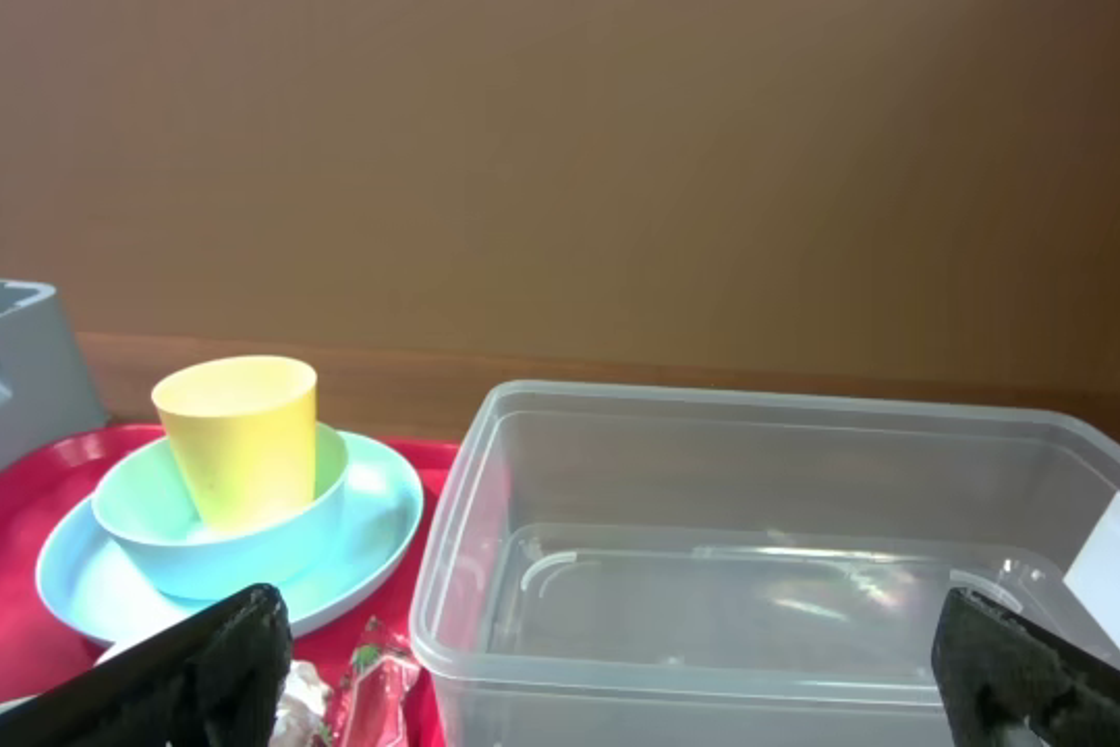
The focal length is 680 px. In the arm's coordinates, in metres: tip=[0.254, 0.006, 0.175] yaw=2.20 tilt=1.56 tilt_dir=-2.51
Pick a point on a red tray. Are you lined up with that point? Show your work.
Red tray: at (21, 652)
Spot straight below the gripper: below the image
Offset right in the image ≈ -0.253 m
Offset up in the image ≈ 0.143 m
Image right, in the arm's axes = (cos(yaw), sin(yaw)) = (cos(2.20), sin(2.20)) = (-0.589, 0.808)
Image up, in the arm's axes = (-sin(yaw), cos(yaw)) = (-0.808, -0.589)
Move = offset right × image right + offset up × image up = -0.253 × (-0.589, 0.808) + 0.143 × (-0.808, -0.589) = (0.033, -0.289) m
Goal = tip + move = (0.254, 0.006) + (0.033, -0.289) = (0.287, -0.283) m
Length of the move = √(0.033² + (-0.289)²) = 0.291 m
Lined up (within 0.02 m)? 0.291 ≥ 0.02, so no
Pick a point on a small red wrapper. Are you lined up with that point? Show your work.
Small red wrapper: at (384, 683)
Spot straight below the gripper: below the image
Offset right in the image ≈ -0.084 m
Offset up in the image ≈ 0.127 m
Image right, in the arm's axes = (cos(yaw), sin(yaw)) = (cos(2.20), sin(2.20)) = (-0.589, 0.808)
Image up, in the arm's axes = (-sin(yaw), cos(yaw)) = (-0.808, -0.589)
Move = offset right × image right + offset up × image up = -0.084 × (-0.589, 0.808) + 0.127 × (-0.808, -0.589) = (-0.053, -0.143) m
Goal = tip + move = (0.254, 0.006) + (-0.053, -0.143) = (0.201, -0.137) m
Length of the move = √((-0.053)² + (-0.143)²) = 0.153 m
Lined up (within 0.02 m)? 0.153 ≥ 0.02, so no
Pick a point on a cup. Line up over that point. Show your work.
Cup: at (237, 405)
Spot straight below the gripper: below the image
Offset right in the image ≈ -0.183 m
Offset up in the image ≈ 0.223 m
Image right, in the arm's axes = (cos(yaw), sin(yaw)) = (cos(2.20), sin(2.20)) = (-0.589, 0.808)
Image up, in the arm's axes = (-sin(yaw), cos(yaw)) = (-0.808, -0.589)
Move = offset right × image right + offset up × image up = -0.183 × (-0.589, 0.808) + 0.223 × (-0.808, -0.589) = (-0.072, -0.279) m
Goal = tip + move = (0.254, 0.006) + (-0.072, -0.279) = (0.182, -0.273) m
Length of the move = √((-0.072)² + (-0.279)²) = 0.288 m
Already lined up (within 0.02 m)? 0.288 ≥ 0.02, so no
